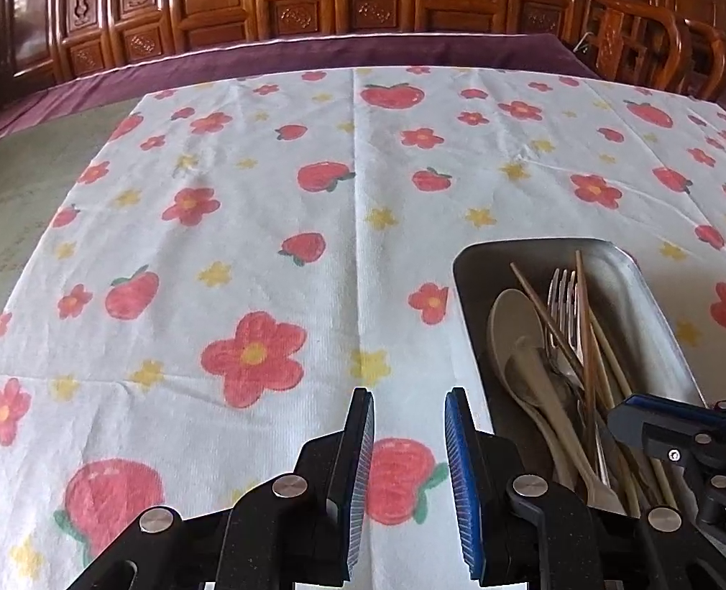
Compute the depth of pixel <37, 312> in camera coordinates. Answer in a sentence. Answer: The estimated depth of pixel <37, 312> from the camera is 30.5 cm.
